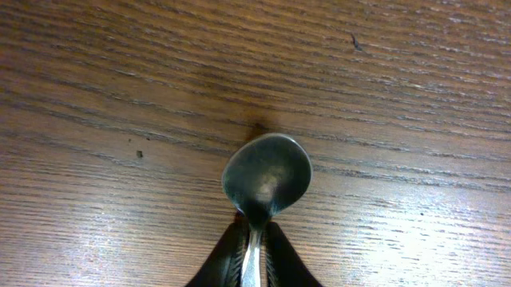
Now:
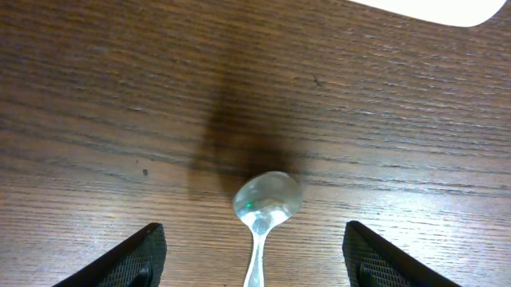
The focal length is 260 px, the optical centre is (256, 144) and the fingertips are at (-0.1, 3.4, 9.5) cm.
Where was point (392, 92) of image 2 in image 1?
[450, 60]
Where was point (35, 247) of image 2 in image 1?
[8, 241]
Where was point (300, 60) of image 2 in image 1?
[336, 14]
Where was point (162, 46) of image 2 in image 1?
out of view
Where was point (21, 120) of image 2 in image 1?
out of view
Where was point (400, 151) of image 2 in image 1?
[454, 137]
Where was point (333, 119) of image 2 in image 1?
[373, 94]
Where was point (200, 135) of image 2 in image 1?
[207, 108]
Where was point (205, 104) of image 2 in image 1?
[214, 68]
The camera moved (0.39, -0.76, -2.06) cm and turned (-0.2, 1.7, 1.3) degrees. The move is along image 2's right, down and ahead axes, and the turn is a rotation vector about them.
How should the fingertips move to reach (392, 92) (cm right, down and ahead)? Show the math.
In image 1: (450, 60)
Lens distortion: small
Without the rotation = (450, 60) rotated by (0.2, -1.7, -1.3) degrees = (437, 57)
Disparity in x = 437 - 392 = 45 px
Pixels from centre = 437 - 256 = 181 px
Depth = (focal length * move right - pixels from centre * move ahead) / disparity = (260 * 0.39 - 181 * (-2.06)) / 45 = (101.4 - (-372.86)) / 45 = 474.26 / 45 = 10.5 cm
Right of the camera = (x - centre x) * depth / focal length = (392 - 256) * 10.5 / 260 = 5.5 cm
Down from the camera = (y - centre y) * depth / focal length = (92 - 144) * 10.5 / 260 = -2.1 cm
From the fingertips = (right, down, depth) - fingertips = (5.5, -2.1, 10.5) - (-0.1, 3.4, 9.5) = (5.6, -5.5, 1.0) cm
If I closed now, would that point be between the fingertips? no
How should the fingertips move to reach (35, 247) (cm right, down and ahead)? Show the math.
In image 1: (8, 241)
Lens distortion: small
Without the rotation = (8, 241) rotated by (0.2, -1.7, -1.3) degrees = (-4, 249)
Disparity in x = -4 - 35 = -39 px
Pixels from centre = -4 - 256 = -260 px
Depth = (focal length * move right - pixels from centre * move ahead) / disparity = (260 * 0.39 - (-260) * (-2.06)) / (-39) = (101.4 - 535.6) / (-39) = -434.2 / (-39) = 11.1 cm
Right of the camera = (x - centre x) * depth / focal length = (35 - 256) * 11.1 / 260 = -9.4 cm
Down from the camera = (y - centre y) * depth / focal length = (247 - 144) * 11.1 / 260 = 4.4 cm
From the fingertips = (right, down, depth) - fingertips = (-9.4, 4.4, 11.1) - (-0.1, 3.4, 9.5) = (-9.3, 1.0, 1.6) cm
If I closed now, would that point be between the fingertips? no
